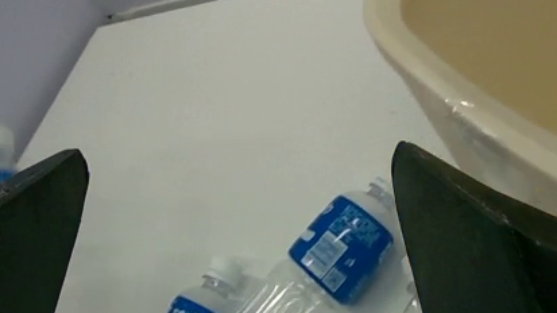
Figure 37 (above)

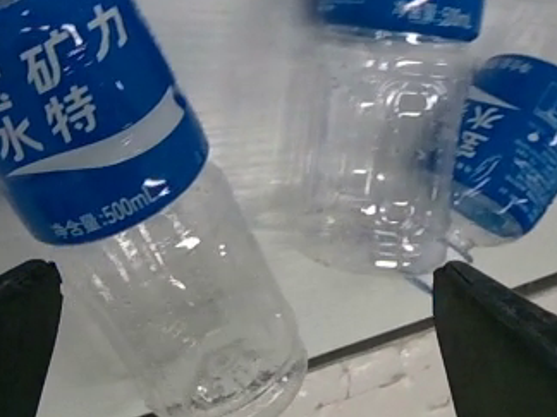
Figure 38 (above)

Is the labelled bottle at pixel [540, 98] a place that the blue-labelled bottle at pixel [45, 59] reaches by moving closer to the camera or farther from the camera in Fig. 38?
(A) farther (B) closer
(A)
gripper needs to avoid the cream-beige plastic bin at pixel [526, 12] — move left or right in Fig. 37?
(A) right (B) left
(B)
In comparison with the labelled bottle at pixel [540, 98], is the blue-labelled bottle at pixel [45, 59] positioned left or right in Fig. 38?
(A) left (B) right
(A)
